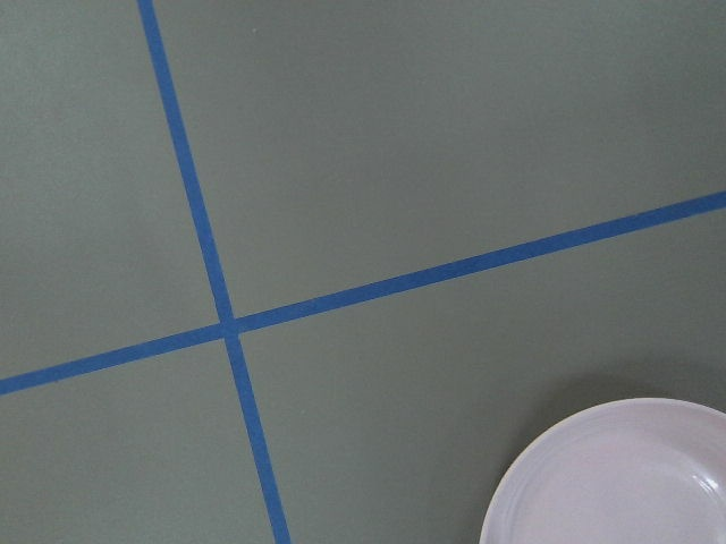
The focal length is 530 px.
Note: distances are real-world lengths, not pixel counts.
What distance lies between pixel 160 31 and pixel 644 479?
0.43m

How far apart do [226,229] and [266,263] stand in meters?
0.04

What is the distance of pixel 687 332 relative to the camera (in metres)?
0.33

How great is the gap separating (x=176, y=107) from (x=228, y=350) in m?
0.17

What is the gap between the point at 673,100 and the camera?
33.4 cm

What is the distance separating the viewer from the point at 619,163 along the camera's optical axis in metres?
0.34

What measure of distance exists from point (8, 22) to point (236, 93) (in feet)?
0.57

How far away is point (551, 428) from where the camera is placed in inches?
12.07

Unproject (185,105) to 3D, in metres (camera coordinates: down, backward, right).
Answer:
(-0.114, -0.356, -0.120)

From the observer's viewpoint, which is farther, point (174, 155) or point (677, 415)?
point (174, 155)

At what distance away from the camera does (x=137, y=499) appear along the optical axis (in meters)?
0.35

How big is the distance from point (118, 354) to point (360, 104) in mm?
233

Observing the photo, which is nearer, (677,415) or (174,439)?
(677,415)

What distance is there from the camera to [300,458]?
0.35m

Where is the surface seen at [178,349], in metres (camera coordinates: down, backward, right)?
(0.051, -0.353, -0.124)

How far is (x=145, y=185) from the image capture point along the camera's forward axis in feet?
1.17

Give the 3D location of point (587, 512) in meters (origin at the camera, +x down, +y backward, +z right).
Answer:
(0.149, -0.328, 0.140)

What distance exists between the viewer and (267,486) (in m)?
0.35

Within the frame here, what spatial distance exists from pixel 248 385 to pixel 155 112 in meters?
0.20

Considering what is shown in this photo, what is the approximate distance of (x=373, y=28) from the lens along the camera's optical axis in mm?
348
